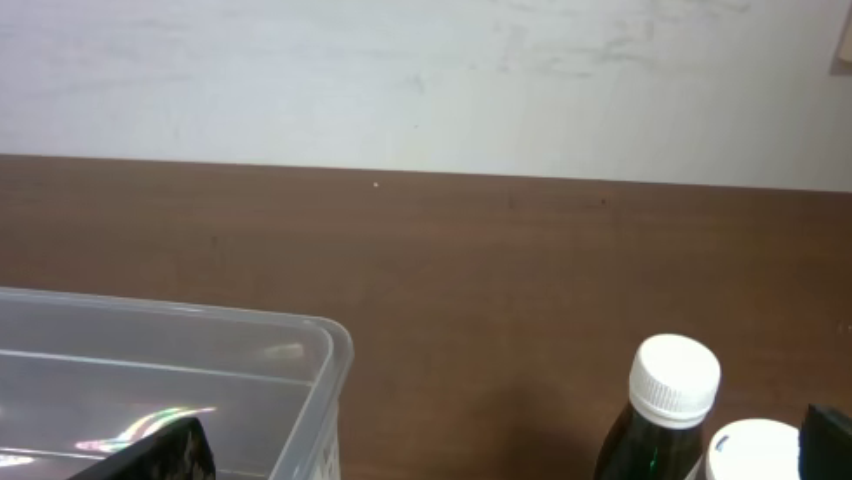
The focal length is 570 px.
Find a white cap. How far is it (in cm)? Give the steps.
Location: (673, 374)
Edge pixels: (659, 425), (688, 338)
Size in the image = sqrt((688 - 659)^2 + (425 - 338)^2) = 92 px
Actual size: about 3.4 cm
Depth = focal length * actual size / size in the image = 570 * 3.4 / 92 = 21.1 cm
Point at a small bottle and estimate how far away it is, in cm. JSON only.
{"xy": [647, 466], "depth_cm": 20.8}
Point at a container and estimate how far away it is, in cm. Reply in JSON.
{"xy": [66, 371], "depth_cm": 24.9}
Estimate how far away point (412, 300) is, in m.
0.42
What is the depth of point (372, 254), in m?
0.47
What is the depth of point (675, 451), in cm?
20.4
